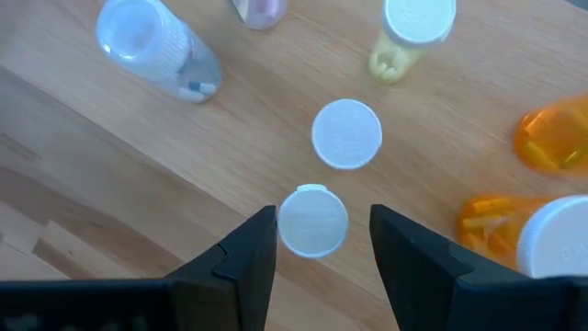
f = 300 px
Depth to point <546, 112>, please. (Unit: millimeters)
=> 158 millimeters
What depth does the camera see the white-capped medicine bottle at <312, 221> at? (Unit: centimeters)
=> 8.0 centimeters
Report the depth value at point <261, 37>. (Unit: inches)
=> 6.9 inches
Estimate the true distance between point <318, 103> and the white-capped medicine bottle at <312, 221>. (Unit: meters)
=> 0.107 meters
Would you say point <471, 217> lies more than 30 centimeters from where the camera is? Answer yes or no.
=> no
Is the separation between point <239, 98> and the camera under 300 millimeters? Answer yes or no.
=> yes
